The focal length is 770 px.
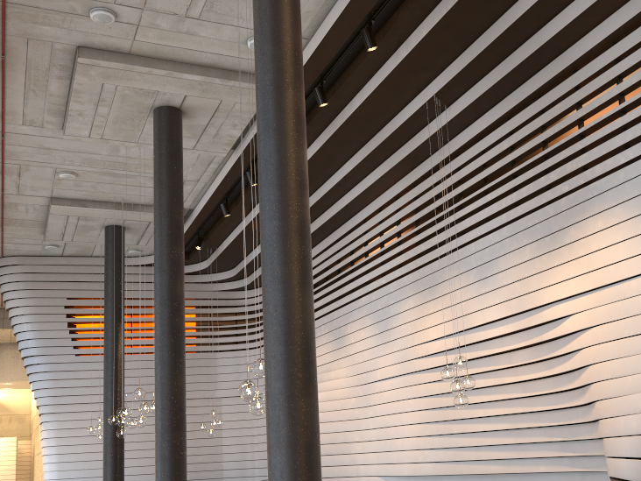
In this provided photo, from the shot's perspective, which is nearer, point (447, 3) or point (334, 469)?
point (447, 3)

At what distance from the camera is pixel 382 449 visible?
11.4 meters

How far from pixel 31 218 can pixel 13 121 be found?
14.4ft

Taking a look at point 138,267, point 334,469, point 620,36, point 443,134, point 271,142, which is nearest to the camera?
point 271,142

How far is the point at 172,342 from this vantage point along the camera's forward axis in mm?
9507

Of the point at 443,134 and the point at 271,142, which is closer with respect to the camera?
the point at 271,142

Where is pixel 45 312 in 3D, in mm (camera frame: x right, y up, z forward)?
(-6081, -1602, 17298)

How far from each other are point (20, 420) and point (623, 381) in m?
33.8

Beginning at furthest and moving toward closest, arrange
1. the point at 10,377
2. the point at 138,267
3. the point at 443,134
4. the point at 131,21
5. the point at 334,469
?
the point at 10,377 → the point at 138,267 → the point at 334,469 → the point at 443,134 → the point at 131,21

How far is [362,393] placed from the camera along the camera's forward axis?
12229 millimetres

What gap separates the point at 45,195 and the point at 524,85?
874 cm

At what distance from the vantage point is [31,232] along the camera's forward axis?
1582 centimetres

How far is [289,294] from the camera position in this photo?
215 inches

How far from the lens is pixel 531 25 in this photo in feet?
26.2

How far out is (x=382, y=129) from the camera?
10673 millimetres

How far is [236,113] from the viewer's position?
34.9 feet

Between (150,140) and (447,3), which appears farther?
(150,140)

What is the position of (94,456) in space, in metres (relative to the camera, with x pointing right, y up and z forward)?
(-4.98, -4.74, 16.90)

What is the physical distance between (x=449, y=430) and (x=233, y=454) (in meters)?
8.24

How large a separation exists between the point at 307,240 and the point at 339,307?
7844mm

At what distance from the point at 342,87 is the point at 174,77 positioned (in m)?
2.06

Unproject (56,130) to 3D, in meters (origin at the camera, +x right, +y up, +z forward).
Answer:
(-3.72, 1.54, 11.26)

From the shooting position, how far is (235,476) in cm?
1696
